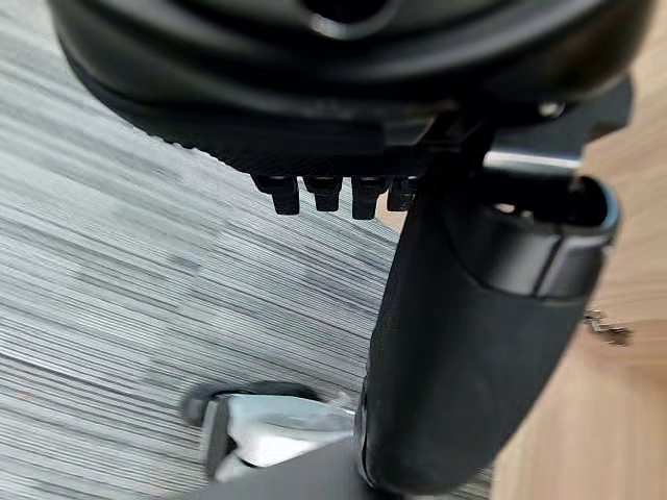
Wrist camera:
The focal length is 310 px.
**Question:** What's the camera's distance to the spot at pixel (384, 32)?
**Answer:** The spot at pixel (384, 32) has a depth from the camera of 4.0 centimeters.

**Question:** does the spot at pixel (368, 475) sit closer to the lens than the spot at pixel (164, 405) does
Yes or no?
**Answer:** Yes

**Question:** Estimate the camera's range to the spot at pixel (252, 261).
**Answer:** In this image, the depth of the spot at pixel (252, 261) is roughly 51.4 centimeters.

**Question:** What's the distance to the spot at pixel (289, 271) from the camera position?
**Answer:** The range from the camera to the spot at pixel (289, 271) is 53.1 centimeters.

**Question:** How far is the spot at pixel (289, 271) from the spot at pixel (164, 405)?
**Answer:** Measured point to point, the spot at pixel (289, 271) and the spot at pixel (164, 405) are 26.0 centimeters apart.

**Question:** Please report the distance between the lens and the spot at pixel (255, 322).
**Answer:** Seen from the camera, the spot at pixel (255, 322) lies at a depth of 49.4 centimeters.

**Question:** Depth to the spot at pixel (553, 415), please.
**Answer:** Looking through the camera, the spot at pixel (553, 415) is about 54.6 centimeters away.

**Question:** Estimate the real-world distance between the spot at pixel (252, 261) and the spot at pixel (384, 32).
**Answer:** From the spot at pixel (252, 261) to the spot at pixel (384, 32) it is 50.2 centimeters.

